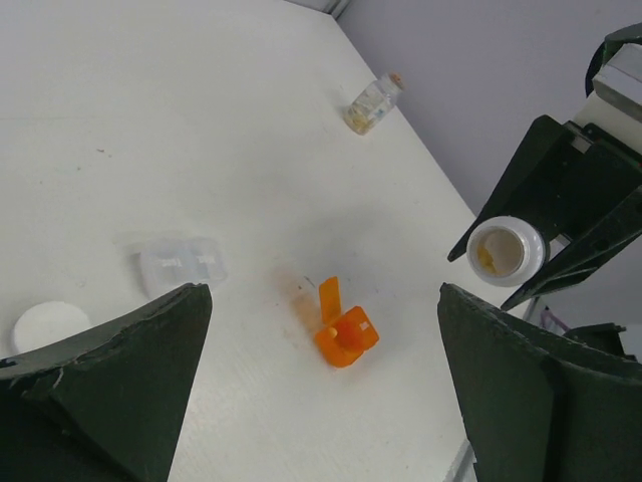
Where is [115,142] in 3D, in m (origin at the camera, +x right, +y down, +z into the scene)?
(-0.177, -0.088, 0.335)

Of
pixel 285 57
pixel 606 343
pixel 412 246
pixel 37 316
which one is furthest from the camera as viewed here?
pixel 285 57

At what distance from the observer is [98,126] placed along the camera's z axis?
1.091 feet

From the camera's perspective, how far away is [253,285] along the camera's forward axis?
1.151ft

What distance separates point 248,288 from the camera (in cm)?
34.6

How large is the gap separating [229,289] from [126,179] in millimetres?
125

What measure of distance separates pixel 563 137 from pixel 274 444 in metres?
0.303

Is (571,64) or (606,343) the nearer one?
(606,343)

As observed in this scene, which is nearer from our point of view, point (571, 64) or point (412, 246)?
point (412, 246)

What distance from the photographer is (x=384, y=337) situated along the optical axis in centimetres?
42.4

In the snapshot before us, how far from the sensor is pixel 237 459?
0.880ft

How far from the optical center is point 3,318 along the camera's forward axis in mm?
227

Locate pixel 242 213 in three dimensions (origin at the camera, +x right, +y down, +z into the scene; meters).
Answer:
(-0.078, -0.031, 0.386)

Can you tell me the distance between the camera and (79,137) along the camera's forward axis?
0.316 metres

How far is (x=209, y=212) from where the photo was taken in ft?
1.185

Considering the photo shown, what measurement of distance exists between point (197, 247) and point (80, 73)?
0.198m

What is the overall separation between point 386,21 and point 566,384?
88.1 cm

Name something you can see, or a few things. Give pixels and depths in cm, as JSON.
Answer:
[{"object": "orange cup", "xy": [346, 336], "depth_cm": 34.7}]
